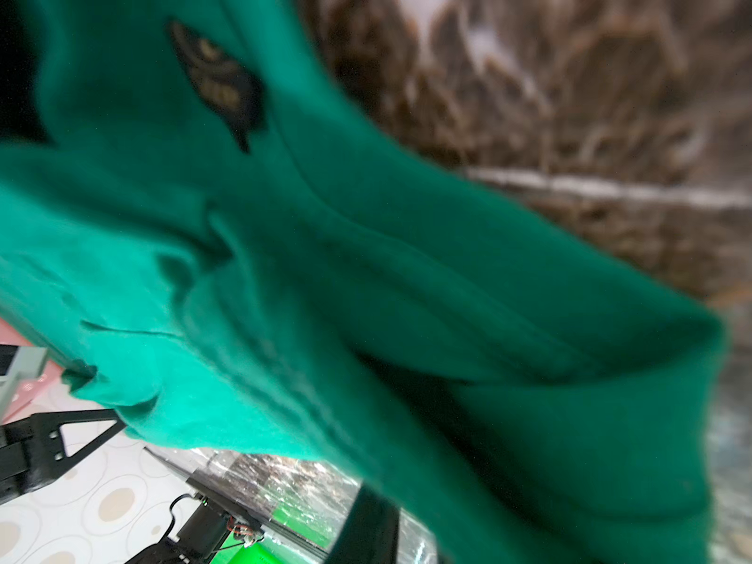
fingertips → the black label at pixel (221, 83): 10 centimeters.
